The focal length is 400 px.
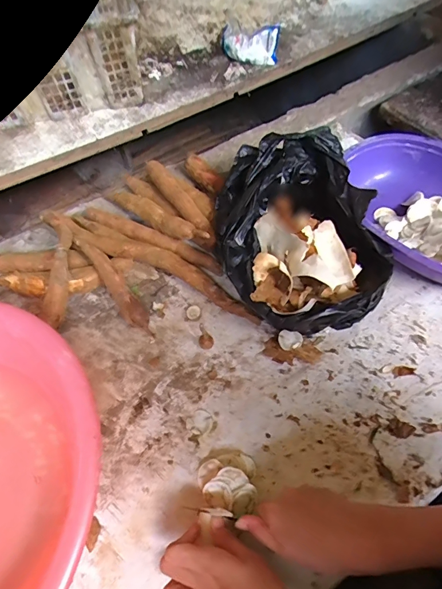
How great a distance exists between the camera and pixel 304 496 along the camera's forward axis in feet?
1.168

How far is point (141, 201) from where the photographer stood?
0.626 meters

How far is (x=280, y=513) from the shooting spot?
1.157ft

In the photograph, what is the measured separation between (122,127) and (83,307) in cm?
38.0

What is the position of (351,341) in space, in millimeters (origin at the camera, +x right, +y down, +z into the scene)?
(167, 60, 510)

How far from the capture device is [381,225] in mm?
596

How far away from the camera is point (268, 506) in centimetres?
36.2

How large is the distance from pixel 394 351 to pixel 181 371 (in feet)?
0.879

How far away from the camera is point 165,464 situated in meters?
0.448

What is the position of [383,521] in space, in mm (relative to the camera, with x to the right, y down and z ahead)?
(126, 175, 308)

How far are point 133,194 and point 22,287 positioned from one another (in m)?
0.227

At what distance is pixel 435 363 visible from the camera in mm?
486

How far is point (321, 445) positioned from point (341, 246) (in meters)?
0.253

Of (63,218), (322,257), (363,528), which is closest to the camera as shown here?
(363,528)

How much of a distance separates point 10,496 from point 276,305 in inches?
14.57

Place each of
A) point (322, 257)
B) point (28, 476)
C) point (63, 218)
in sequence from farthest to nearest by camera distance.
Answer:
point (63, 218), point (322, 257), point (28, 476)

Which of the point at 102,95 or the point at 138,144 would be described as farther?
the point at 138,144

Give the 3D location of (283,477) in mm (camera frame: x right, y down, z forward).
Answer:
(67, 196, 428)

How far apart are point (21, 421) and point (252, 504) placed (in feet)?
0.925

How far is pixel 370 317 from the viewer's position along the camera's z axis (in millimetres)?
529

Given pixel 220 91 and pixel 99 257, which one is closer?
pixel 99 257

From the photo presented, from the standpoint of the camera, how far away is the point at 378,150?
62.5 centimetres

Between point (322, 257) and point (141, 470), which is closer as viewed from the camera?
point (141, 470)
